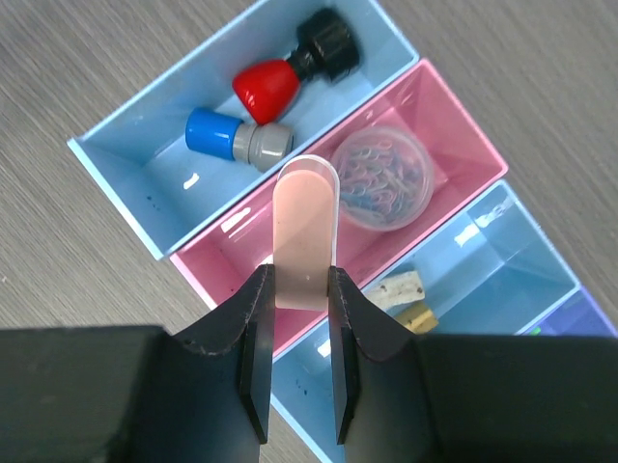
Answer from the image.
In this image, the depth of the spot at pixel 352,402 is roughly 80 mm.
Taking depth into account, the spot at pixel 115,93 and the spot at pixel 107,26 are 45 mm apart.
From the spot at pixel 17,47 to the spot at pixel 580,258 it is 424 mm.
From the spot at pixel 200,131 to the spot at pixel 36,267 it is 153 mm.
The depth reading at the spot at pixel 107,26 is 254 mm.
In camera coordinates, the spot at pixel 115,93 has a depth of 256 mm.
